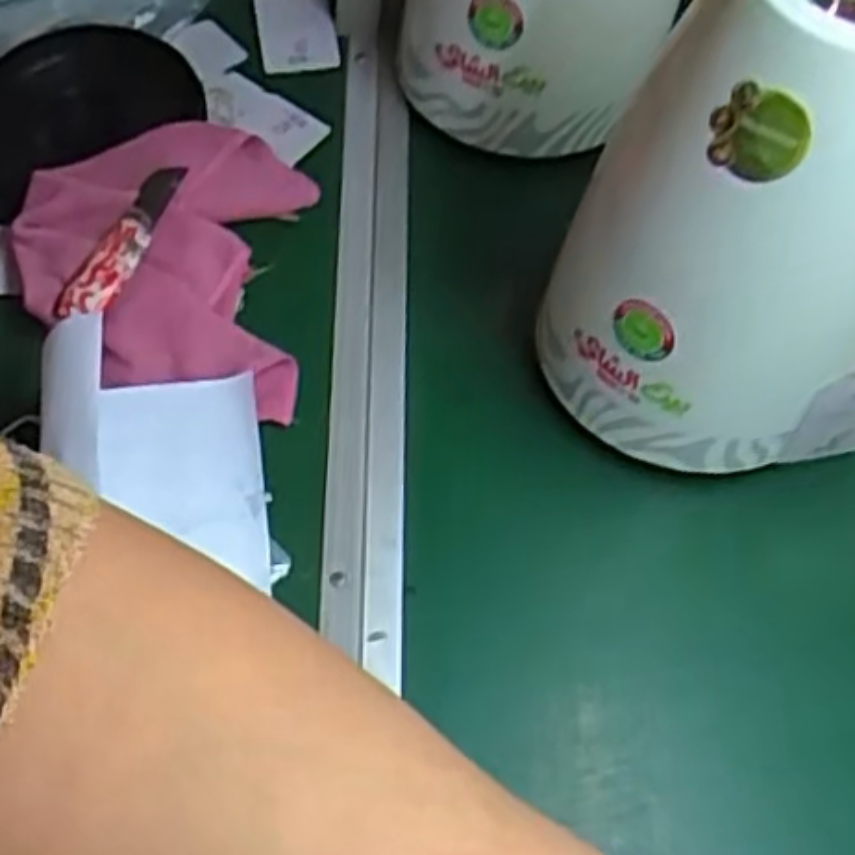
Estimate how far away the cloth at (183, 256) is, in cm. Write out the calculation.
Endpoints: (22, 204), (316, 204)
Real size ≈ 16.5 cm
Size in the image = 316 - 22 = 294 px
Focal length ≈ 1110 px
Distance = focal length * real size / size in the image = 1110 * 16.5 / 294 = 62.3 cm
